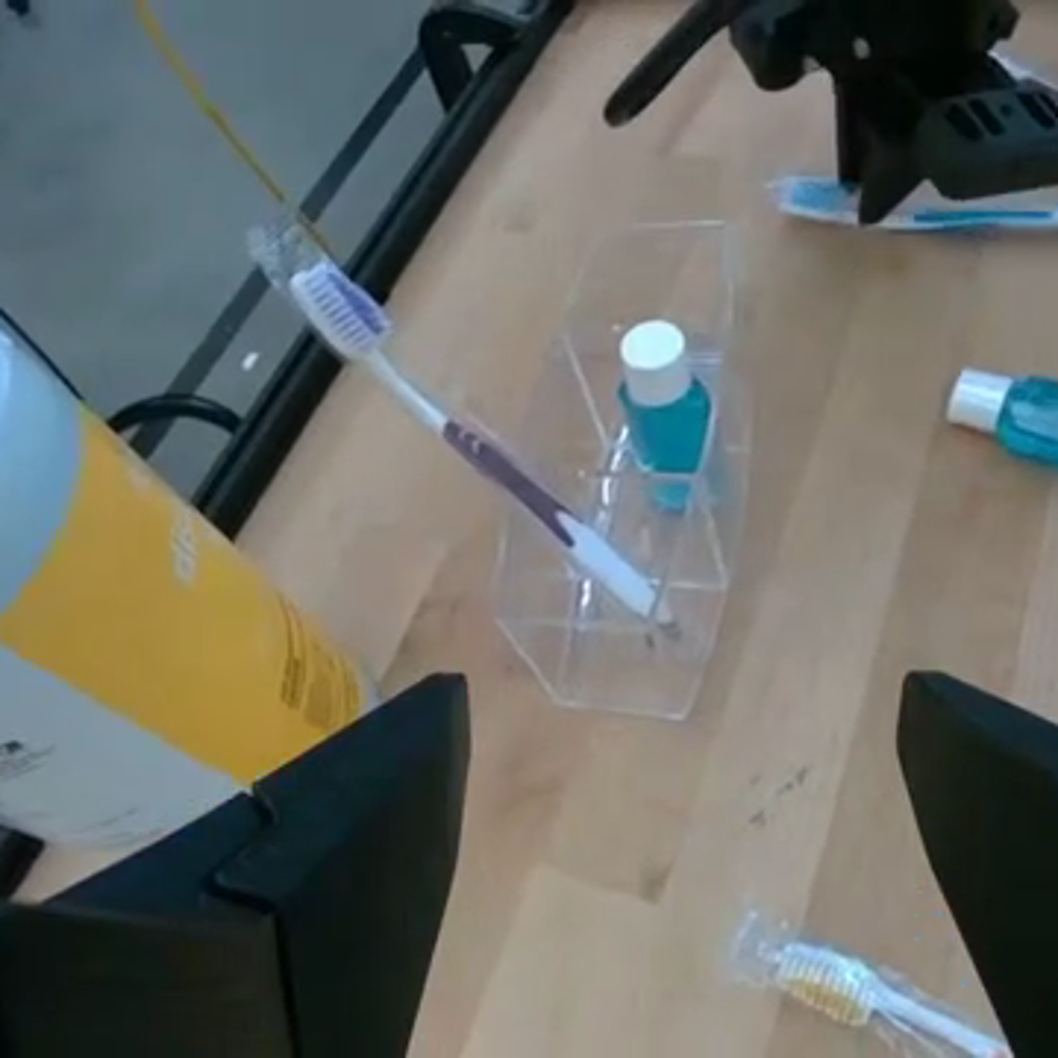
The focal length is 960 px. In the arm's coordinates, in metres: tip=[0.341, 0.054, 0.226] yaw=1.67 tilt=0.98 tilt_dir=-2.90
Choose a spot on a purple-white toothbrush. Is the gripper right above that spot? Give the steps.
Purple-white toothbrush: at (468, 445)
Where the gripper would land: (783, 1020)
Offset right in the picture: about -0.080 m
Offset up in the picture: about 0.162 m
Picture right, in the arm's axes = (cos(yaw), sin(yaw)) = (cos(1.67), sin(1.67)) = (-0.099, 0.995)
Picture up, in the arm's axes = (-sin(yaw), cos(yaw)) = (-0.995, -0.099)
Move = offset right * picture right + offset up * picture up = -0.080 * (-0.099, 0.995) + 0.162 * (-0.995, -0.099) = (-0.153, -0.096) m
Goal = tip + move = (0.341, 0.054) + (-0.153, -0.096) = (0.188, -0.042) m
Length of the move = sqrt((-0.153)^2 + (-0.096)^2) = 0.181 m
Lined up (within 0.02 m)? 0.181 >= 0.02, so no
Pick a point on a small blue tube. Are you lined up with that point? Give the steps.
Small blue tube: at (662, 442)
Where the gripper would land: (783, 1020)
Offset right in the picture: about -0.021 m
Offset up in the picture: about 0.188 m
Picture right, in the arm's axes = (cos(yaw), sin(yaw)) = (cos(1.67), sin(1.67)) = (-0.099, 0.995)
Picture up, in the arm's axes = (-sin(yaw), cos(yaw)) = (-0.995, -0.099)
Move = offset right * picture right + offset up * picture up = -0.021 * (-0.099, 0.995) + 0.188 * (-0.995, -0.099) = (-0.185, -0.040) m
Goal = tip + move = (0.341, 0.054) + (-0.185, -0.040) = (0.156, 0.014) m
Length of the move = sqrt((-0.185)^2 + (-0.040)^2) = 0.189 m
Lined up (within 0.02 m)? 0.189 >= 0.02, so no
